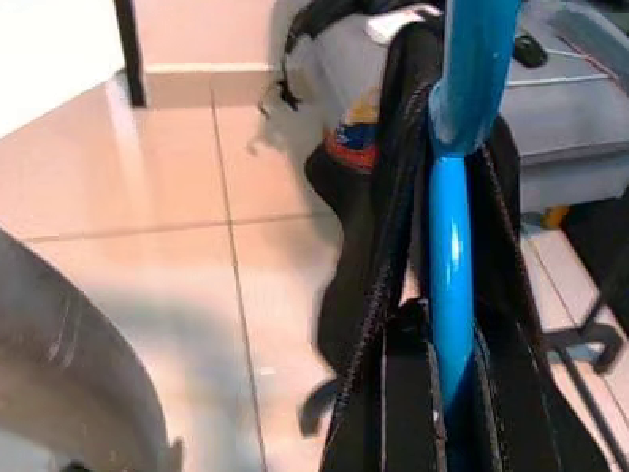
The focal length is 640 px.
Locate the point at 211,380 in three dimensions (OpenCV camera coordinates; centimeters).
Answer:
(-15.5, 22.2, 99.5)

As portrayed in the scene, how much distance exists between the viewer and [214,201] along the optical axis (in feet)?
4.033

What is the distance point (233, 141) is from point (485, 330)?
1284 mm

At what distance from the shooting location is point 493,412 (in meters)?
0.071

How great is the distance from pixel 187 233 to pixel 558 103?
67.4 centimetres

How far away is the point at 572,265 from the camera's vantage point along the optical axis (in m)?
1.156

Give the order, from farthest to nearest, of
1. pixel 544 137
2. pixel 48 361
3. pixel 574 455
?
pixel 544 137 → pixel 48 361 → pixel 574 455

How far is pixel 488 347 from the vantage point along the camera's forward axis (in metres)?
0.083

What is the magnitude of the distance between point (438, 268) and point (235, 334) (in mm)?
985

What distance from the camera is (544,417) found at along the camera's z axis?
0.232 feet

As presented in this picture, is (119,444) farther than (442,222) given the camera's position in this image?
Yes

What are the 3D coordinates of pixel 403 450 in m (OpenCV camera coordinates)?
(0.010, 0.023, 0.068)

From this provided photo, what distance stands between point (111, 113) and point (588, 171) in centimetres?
95.7

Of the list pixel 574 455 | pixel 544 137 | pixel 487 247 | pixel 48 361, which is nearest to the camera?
pixel 574 455

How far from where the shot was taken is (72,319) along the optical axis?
42.6cm

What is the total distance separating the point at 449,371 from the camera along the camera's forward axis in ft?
0.256

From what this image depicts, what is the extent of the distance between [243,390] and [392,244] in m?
0.929

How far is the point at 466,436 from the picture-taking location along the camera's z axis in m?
0.074

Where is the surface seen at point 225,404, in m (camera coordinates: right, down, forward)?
(-0.131, 0.253, 0.973)

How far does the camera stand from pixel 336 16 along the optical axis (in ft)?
3.276

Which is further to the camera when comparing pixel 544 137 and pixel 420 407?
pixel 544 137

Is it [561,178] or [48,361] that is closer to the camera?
[48,361]

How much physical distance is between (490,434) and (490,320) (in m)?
0.023
